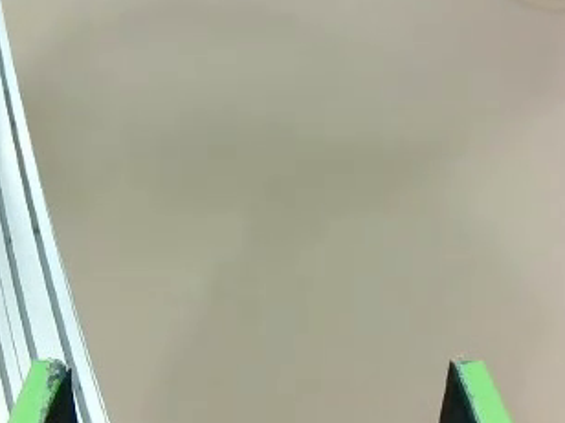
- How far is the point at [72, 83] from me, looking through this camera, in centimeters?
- 49.5 centimeters.
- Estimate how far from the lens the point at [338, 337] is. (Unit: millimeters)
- 369 millimeters.
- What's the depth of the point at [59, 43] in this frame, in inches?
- 20.6 inches.
